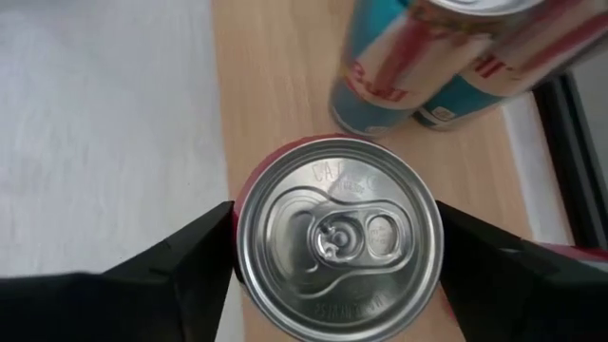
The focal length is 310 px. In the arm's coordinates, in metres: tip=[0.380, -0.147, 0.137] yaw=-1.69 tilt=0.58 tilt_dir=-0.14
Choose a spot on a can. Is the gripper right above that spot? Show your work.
Can: at (338, 234)
Going straight down, the gripper lands at: (332, 223)
Gap right in the image ≈ -0.001 m
Gap up in the image ≈ -0.004 m
Image right, in the arm's axes = (cos(yaw), sin(yaw)) = (cos(-1.69), sin(-1.69)) = (-0.119, -0.993)
Image up, in the arm's axes = (-sin(yaw), cos(yaw)) = (0.993, -0.119)
Move = gap right × image right + gap up × image up = -0.001 × (-0.119, -0.993) + (-0.004) × (0.993, -0.119) = (-0.004, 0.001) m
New position = tip + move = (0.380, -0.147) + (-0.004, 0.001) = (0.376, -0.146) m
Distance to move = √((-0.004)² + 0.001²) = 0.004 m
Lined up (within 0.02 m)? 0.004 < 0.02, so yes
